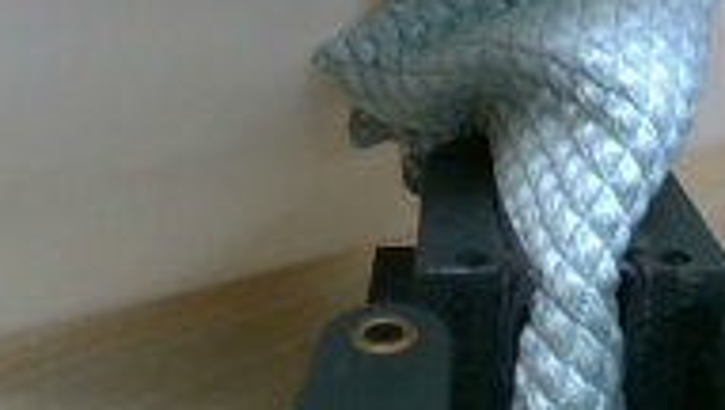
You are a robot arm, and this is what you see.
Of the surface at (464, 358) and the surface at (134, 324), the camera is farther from the surface at (134, 324).
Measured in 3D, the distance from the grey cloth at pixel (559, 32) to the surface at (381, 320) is 0.03 meters.
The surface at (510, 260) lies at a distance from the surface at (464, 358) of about 0.01 meters.
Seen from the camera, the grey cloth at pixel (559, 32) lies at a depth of 0.08 meters.
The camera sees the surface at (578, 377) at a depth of 0.07 meters.
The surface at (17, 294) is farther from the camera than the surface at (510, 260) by 0.06 meters.
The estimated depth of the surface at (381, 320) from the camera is 0.07 meters.
